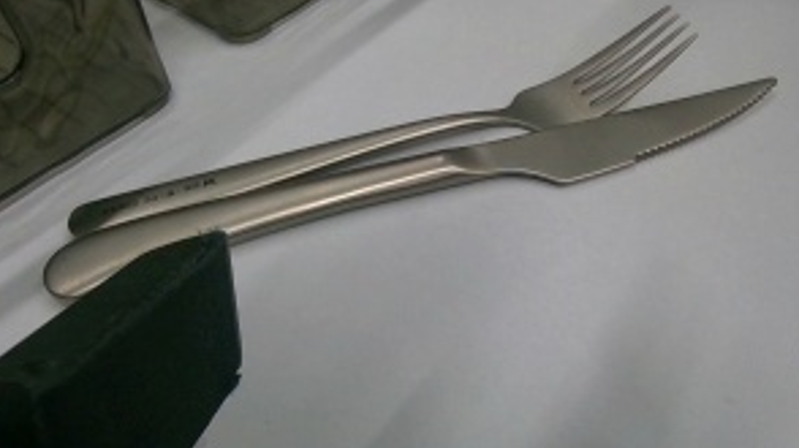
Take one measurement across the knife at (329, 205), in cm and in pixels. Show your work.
Real span ≈ 21.3 cm
Edge pixels: (48, 270), (747, 110)
Span in pixels = √((747 - 48)² + (270 - 110)²) = 717 px
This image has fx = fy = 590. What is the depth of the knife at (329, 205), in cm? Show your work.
Distance from the camera = focal length · real span / span in pixels = 590 · 21.3 / 717 = 17.5 cm
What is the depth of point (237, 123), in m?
0.184
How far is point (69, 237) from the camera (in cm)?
15.4
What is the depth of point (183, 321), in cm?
7.4
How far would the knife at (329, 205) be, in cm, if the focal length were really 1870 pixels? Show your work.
Distance from the camera = focal length · real span / span in pixels = 1870 · 21.3 / 717 = 55.6 cm
